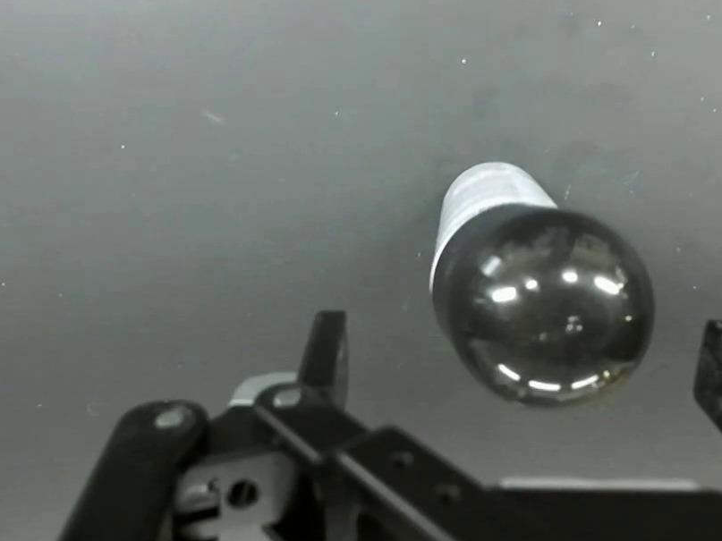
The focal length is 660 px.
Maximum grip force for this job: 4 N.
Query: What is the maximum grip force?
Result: The maximum grip force is 4 N.
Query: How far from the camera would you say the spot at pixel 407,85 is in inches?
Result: About 12.8 inches
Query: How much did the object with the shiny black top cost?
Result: The photo can't tell me its price.
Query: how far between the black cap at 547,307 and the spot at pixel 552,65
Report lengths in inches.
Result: About 7.8 inches
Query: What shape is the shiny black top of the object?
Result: Round
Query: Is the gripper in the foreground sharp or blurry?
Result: Blurry
